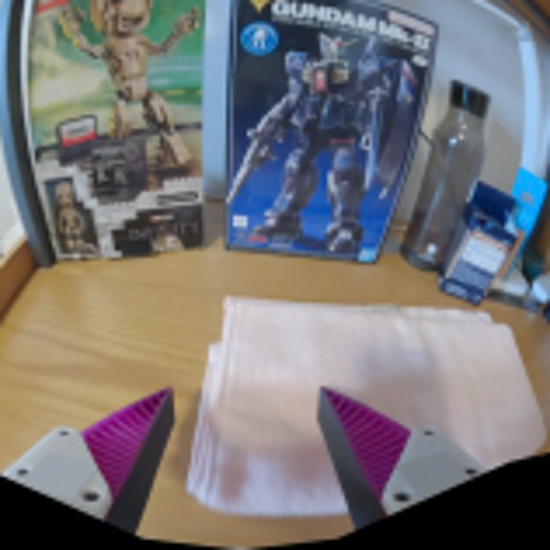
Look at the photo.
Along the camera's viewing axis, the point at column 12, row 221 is 512 mm out.
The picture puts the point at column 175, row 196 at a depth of 317 mm.
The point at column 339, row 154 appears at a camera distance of 283 mm.
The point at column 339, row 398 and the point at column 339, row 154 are 232 mm apart.
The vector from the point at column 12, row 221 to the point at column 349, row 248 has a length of 732 mm.
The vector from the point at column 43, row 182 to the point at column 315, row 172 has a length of 299 mm.
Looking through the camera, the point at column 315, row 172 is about 297 mm away.
